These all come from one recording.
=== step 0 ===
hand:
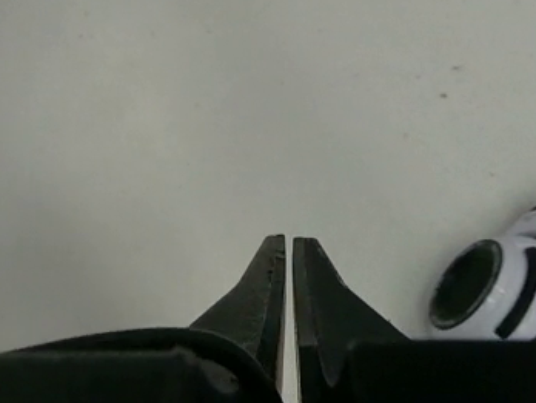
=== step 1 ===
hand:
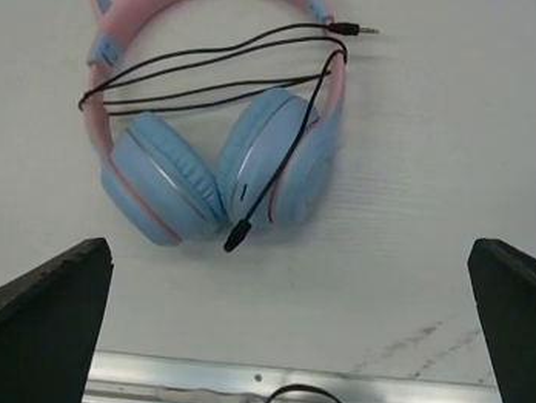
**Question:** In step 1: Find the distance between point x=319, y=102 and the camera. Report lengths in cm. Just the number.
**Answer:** 42.3

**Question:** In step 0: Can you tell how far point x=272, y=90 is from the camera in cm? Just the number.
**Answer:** 43.7

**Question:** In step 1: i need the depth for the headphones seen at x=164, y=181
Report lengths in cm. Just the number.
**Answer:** 34.7

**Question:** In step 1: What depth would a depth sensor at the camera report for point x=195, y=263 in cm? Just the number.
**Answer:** 41.6

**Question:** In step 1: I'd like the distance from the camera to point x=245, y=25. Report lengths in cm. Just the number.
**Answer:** 43.8

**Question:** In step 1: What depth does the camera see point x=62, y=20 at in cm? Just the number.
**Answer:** 45.6

